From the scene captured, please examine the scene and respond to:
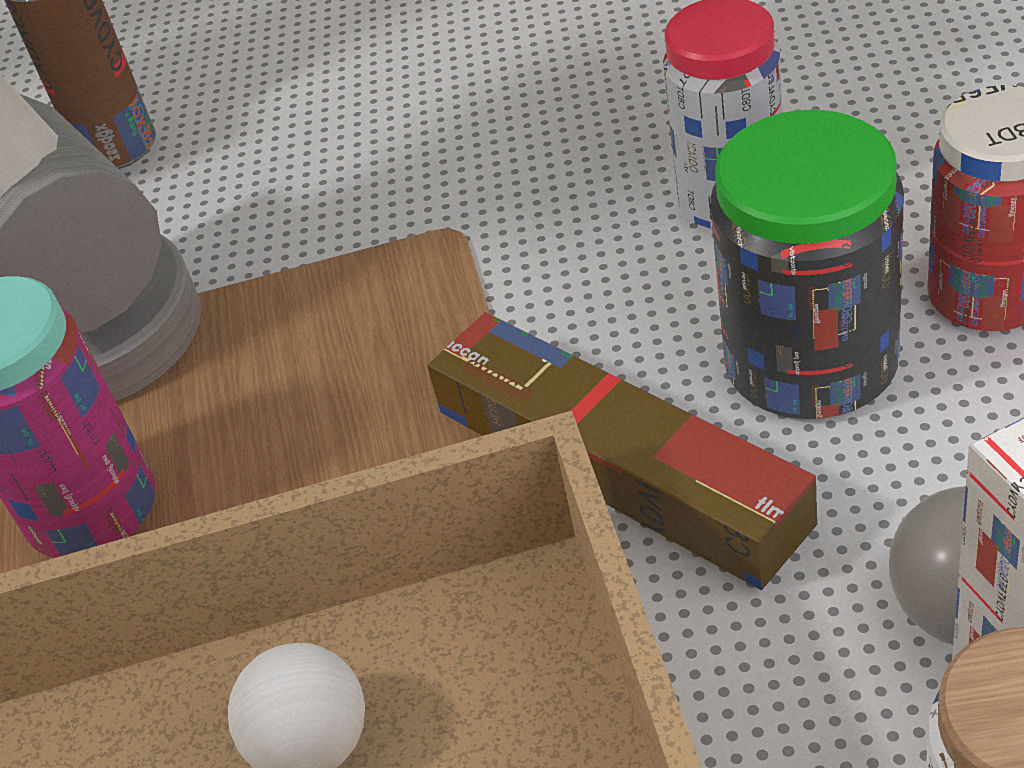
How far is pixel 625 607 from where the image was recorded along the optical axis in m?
0.602

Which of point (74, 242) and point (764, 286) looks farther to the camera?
point (74, 242)

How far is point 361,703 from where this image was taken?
64.1 cm

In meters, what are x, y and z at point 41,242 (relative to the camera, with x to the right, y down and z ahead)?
(-0.232, -0.070, 0.763)

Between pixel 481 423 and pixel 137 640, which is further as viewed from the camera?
pixel 481 423

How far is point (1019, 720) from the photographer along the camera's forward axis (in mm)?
500

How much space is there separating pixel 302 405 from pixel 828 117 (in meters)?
0.307

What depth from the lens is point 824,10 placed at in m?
0.985

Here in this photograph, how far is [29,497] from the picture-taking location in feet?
2.374

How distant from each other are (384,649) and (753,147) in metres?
0.281

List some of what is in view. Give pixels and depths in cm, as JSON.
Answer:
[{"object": "jar", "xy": [809, 262], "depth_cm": 67.3}, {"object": "box", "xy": [636, 448], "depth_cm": 70.7}]

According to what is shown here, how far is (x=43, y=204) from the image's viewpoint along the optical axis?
75.2 centimetres

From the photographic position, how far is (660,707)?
56.9 cm

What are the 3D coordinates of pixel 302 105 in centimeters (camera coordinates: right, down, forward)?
(-13.6, -18.1, 100.6)

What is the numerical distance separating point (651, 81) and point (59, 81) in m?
0.362

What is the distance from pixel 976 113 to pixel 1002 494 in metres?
0.270

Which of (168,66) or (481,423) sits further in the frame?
(168,66)

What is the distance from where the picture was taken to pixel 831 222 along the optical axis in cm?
66.1
